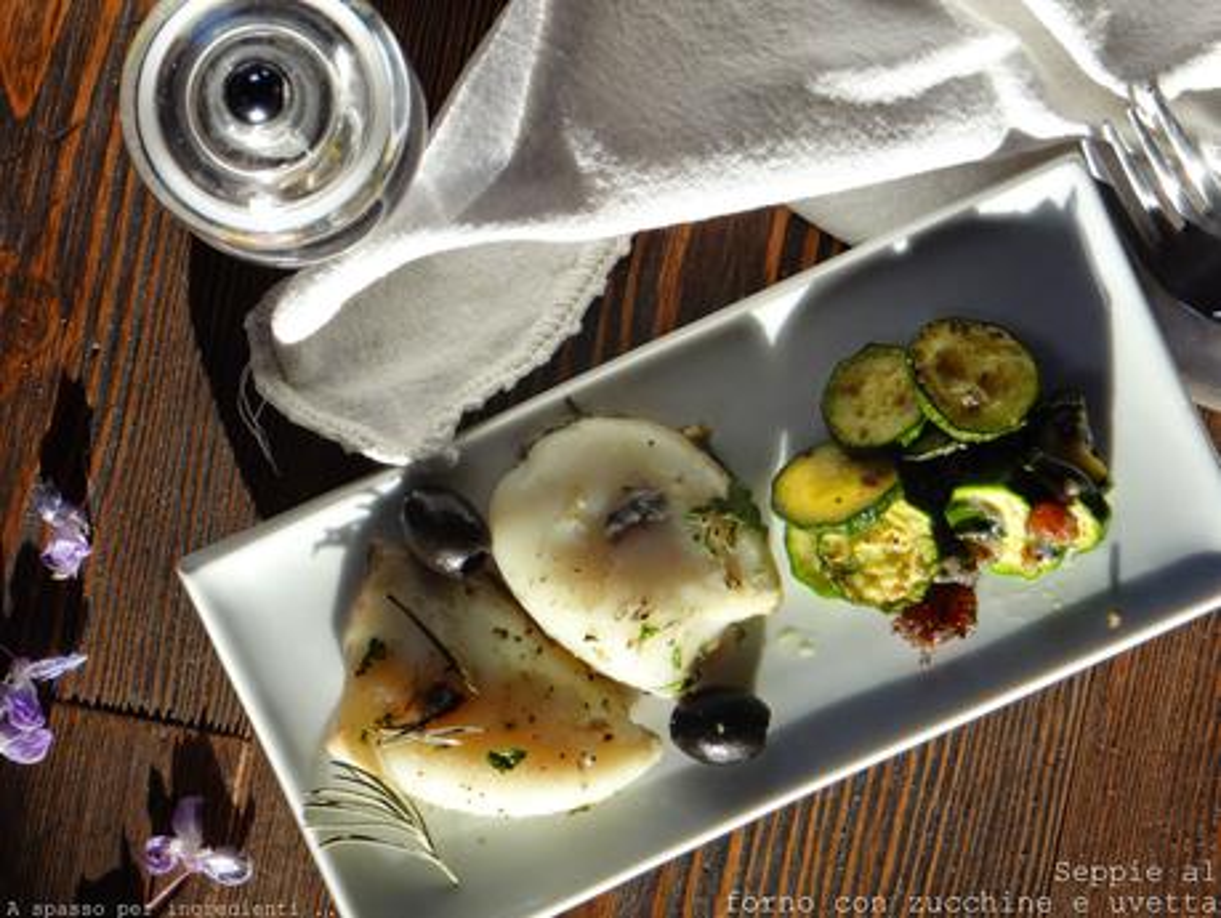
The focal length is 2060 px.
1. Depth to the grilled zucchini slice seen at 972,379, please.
0.47 meters from the camera.
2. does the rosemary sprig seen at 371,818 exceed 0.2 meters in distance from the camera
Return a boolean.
true
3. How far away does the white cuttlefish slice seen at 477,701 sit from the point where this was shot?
The white cuttlefish slice seen at 477,701 sits about 0.47 meters away.
